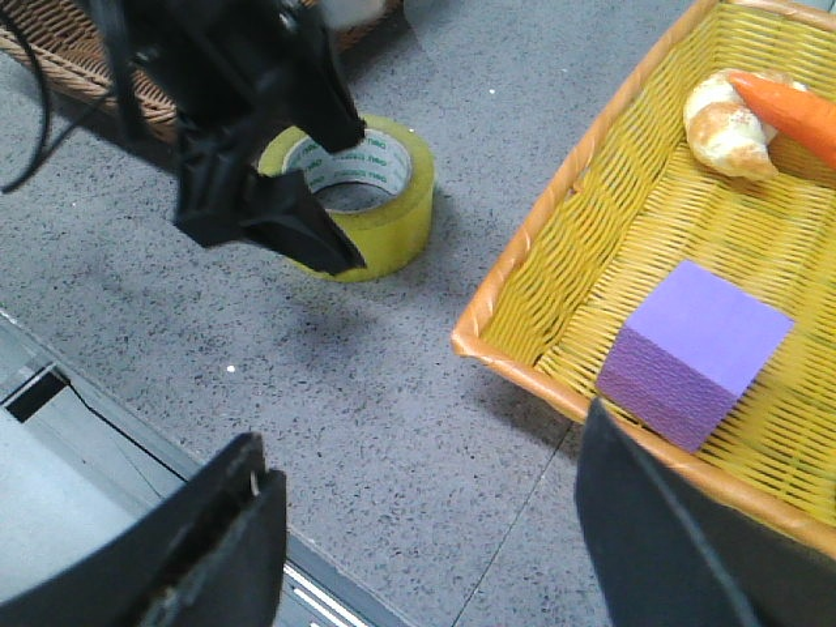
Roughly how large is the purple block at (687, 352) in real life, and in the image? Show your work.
Real span ≈ 8.1 cm
Endpoints: (641, 417), (735, 287)
Span in the image = √((735 − 641)² + (417 − 287)²) = 160 px
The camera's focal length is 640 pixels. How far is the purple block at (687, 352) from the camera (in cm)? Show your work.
Depth = focal length × real span ÷ span in the image = 640 × 8.1 ÷ 160 = 32.4 cm
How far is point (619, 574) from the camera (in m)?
0.10
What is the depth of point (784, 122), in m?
0.42
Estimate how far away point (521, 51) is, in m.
0.57
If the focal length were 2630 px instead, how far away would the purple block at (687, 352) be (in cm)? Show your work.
Depth = focal length × real span ÷ span in the image = 2630 × 8.1 ÷ 160 = 133.1 cm
